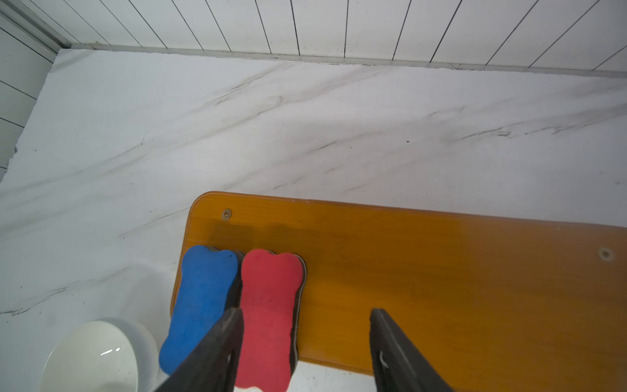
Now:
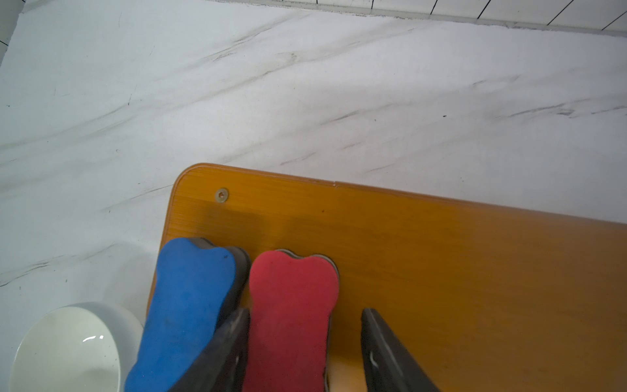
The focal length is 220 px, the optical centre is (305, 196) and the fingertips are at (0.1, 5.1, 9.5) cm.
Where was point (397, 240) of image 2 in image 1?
[356, 239]
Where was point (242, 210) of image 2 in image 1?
[242, 224]
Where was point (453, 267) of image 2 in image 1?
[396, 256]
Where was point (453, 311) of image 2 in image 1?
[398, 288]
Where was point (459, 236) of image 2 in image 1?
[399, 233]
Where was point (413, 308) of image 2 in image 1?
[370, 288]
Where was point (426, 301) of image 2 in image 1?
[378, 282]
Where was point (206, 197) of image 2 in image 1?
[215, 216]
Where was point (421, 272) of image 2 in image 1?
[374, 261]
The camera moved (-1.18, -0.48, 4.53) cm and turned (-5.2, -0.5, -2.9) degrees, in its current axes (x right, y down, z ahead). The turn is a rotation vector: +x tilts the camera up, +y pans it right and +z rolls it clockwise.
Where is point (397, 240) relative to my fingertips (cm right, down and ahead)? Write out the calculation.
In image 1: (356, 239)
Lens distortion: small
Corrected for the turn = (356, 239) rotated by (5.2, 0.5, 2.9) degrees = (356, 221)
Disparity in x = 356 - 397 = -41 px
Pixels from centre = 356 - 305 = 51 px
Depth = (focal length * move right - pixels from centre * move ahead) / disparity = (220 * (-1.18) - 51 * 4.53) / (-41) = (-259.6 - 231.03) / (-41) = -490.63 / (-41) = 12.0 cm
Right of the camera = (x - centre x) * depth / focal length = (397 - 305) * 12.0 / 220 = 5.0 cm
Down from the camera = (y - centre y) * depth / focal length = (240 - 196) * 12.0 / 220 = 2.4 cm
Offset = (right, down, depth) - fingertips = (5.0, 2.4, 12.0) - (0.1, 5.1, 9.5) = (4.9, -2.7, 2.5) cm
Between the fingers? no
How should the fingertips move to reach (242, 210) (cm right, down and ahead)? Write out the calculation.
In image 1: (242, 224)
Lens distortion: small
Corrected for the turn = (242, 224) rotated by (5.2, 0.5, 2.9) degrees = (244, 201)
Disparity in y = 201 - 210 = -9 px, too small to triangulate
Depth by eye ≈ 12.1 cm
Right of the camera = (x - centre x) * depth / focal length = (242 - 305) * 12.1 / 220 = -3.5 cm
Down from the camera = (y - centre y) * depth / focal length = (210 - 196) * 12.1 / 220 = 0.8 cm
Offset = (right, down, depth) - fingertips = (-3.5, 0.8, 12.1) - (0.1, 5.1, 9.5) = (-3.6, -4.3, 2.6) cm
Between the fingers? no
